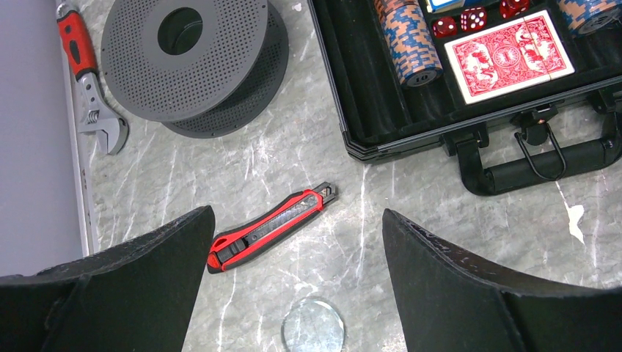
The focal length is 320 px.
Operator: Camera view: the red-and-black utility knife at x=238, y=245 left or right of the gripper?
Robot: left
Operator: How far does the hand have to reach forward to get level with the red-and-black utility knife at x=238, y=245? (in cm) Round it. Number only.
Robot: 7
